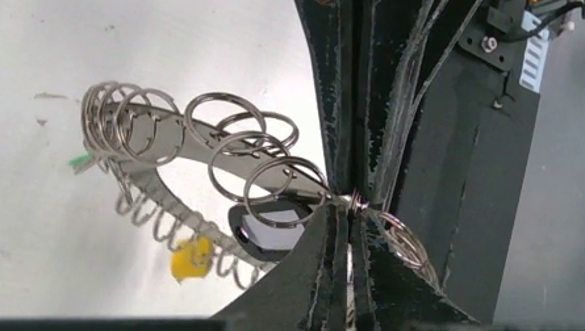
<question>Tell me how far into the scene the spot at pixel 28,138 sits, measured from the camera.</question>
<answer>348 millimetres</answer>
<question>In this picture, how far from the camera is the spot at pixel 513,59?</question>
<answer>509 millimetres</answer>
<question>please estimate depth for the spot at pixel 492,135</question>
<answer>501 millimetres</answer>
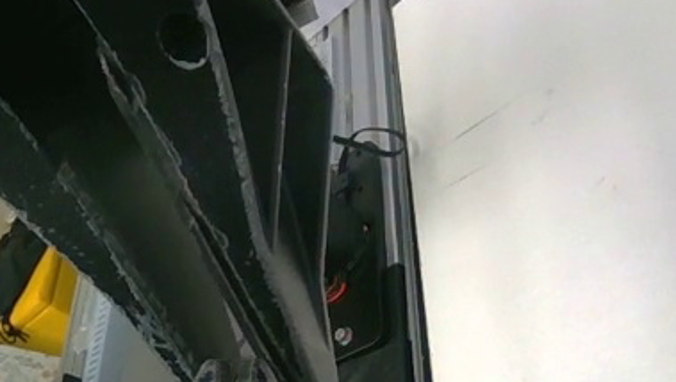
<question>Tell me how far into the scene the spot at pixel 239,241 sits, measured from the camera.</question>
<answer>139 millimetres</answer>
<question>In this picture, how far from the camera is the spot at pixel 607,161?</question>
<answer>495 millimetres</answer>
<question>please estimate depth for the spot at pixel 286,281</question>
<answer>150 millimetres</answer>
